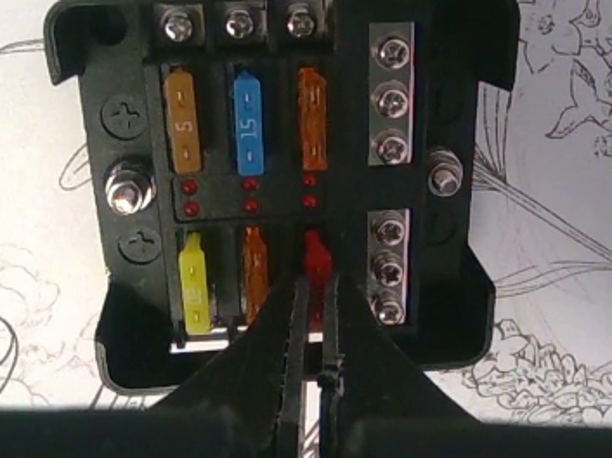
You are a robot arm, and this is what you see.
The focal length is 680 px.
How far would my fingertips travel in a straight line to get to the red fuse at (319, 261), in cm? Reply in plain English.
Close to 0.9 cm.
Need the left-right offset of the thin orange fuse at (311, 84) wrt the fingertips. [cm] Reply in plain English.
My estimate is 0.3 cm to the right.
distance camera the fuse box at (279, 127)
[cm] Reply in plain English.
Approximately 13.9 cm.
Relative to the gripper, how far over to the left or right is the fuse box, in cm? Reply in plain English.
It comes to 0.3 cm to the left.
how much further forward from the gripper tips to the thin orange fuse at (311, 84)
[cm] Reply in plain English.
Approximately 2.2 cm.
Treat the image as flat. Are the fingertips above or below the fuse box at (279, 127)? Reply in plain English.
In the image, the fingertips are below the fuse box at (279, 127).
